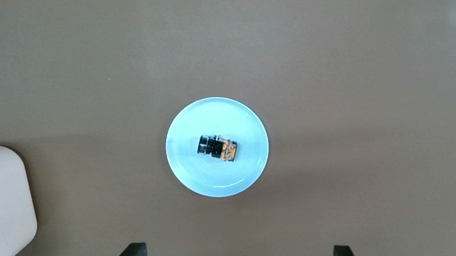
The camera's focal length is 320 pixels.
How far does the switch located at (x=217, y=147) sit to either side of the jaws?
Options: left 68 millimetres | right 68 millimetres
left 68 millimetres
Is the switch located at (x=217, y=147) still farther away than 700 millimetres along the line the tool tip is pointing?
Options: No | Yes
No
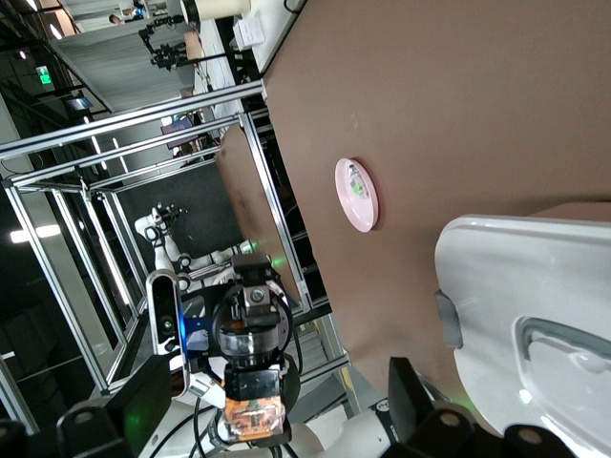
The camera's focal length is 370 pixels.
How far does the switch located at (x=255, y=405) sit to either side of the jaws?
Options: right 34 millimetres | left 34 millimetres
left 34 millimetres
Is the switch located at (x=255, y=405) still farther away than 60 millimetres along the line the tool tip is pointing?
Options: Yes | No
Yes
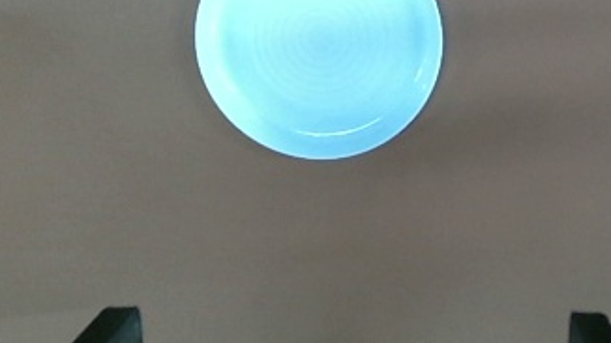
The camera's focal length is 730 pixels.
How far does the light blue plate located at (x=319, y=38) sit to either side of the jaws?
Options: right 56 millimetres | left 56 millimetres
left 56 millimetres
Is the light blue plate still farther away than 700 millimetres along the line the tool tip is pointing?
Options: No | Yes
No
